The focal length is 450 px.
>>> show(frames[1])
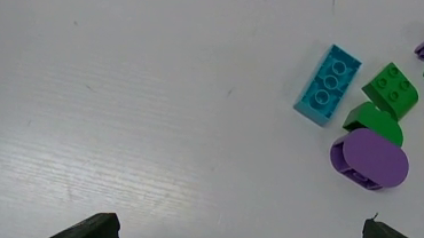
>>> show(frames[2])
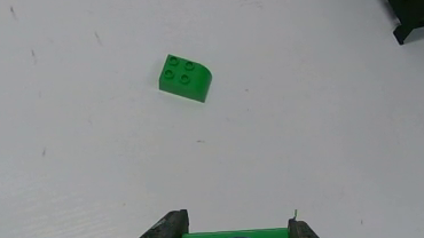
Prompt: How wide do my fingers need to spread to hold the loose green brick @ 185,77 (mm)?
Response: About 48 millimeters

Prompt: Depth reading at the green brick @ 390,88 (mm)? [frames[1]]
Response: About 405 millimeters

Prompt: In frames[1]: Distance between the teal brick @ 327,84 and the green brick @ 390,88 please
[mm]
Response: About 58 millimeters

